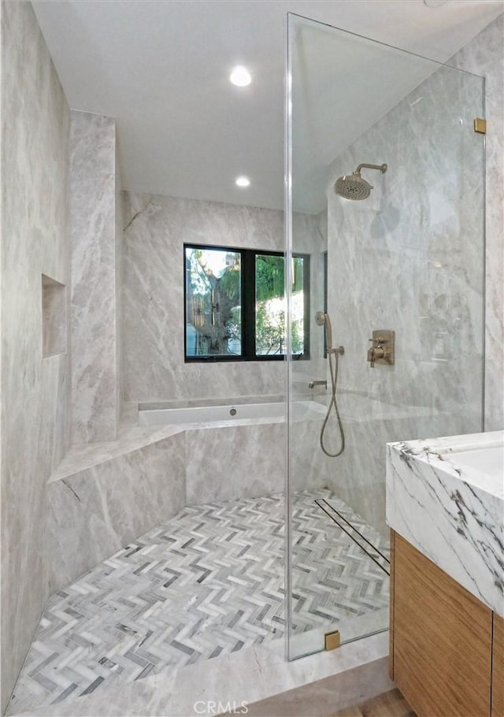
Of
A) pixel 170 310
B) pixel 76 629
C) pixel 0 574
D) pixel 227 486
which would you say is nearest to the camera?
pixel 0 574

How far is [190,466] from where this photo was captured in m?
2.57

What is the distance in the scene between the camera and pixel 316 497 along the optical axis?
4.83 ft

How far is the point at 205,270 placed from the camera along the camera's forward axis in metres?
3.91

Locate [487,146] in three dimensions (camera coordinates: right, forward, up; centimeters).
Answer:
(104, 158, 93)

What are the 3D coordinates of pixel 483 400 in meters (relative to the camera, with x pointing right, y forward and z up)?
(1.05, 1.63, -0.19)

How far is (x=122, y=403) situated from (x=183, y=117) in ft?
7.89

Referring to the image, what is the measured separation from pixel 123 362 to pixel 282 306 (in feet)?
7.62

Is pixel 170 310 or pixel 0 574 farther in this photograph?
pixel 170 310

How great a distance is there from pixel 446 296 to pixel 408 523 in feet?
3.46

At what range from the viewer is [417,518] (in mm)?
1022

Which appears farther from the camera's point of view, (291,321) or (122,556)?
(122,556)

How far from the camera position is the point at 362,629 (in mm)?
1391

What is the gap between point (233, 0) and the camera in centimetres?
147

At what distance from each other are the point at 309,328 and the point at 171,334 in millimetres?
2510

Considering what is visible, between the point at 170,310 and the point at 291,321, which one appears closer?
the point at 291,321

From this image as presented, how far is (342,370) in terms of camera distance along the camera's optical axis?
1525mm

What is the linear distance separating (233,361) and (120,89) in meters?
2.52

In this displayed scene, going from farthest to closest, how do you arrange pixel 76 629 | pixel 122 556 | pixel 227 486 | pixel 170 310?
pixel 170 310 → pixel 227 486 → pixel 122 556 → pixel 76 629

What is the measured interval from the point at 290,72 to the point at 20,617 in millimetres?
2273

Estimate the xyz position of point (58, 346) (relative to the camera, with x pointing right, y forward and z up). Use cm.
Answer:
(-112, 208, 7)

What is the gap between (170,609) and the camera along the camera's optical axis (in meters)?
1.61

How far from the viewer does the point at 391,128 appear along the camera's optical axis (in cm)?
163
